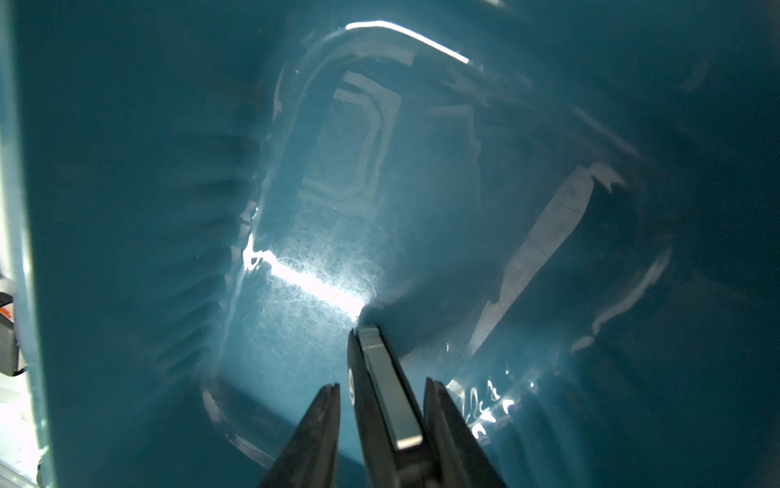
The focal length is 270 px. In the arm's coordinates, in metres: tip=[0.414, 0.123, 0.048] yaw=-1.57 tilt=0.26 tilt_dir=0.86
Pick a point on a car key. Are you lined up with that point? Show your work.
Car key: pixel (384, 388)
Spot straight below the gripper: (380, 399)
Offset right in the picture: about 0.002 m
Offset up in the picture: about 0.009 m
Picture right, in the arm's axes = (cos(yaw), sin(yaw)) = (cos(-1.57), sin(-1.57)) = (0.001, -1.000)
Picture up, in the arm's axes = (-sin(yaw), cos(yaw)) = (1.000, 0.001)
Move = offset right * picture right + offset up * picture up = 0.002 * (0.001, -1.000) + 0.009 * (1.000, 0.001) = (0.009, -0.002) m
Target = tip + move = (0.414, 0.123) + (0.009, -0.002) = (0.423, 0.121) m
Distance to move = sqrt(0.009^2 + (-0.002)^2) = 0.009 m
Lined up (within 0.02 m)? 0.009 < 0.02, so yes
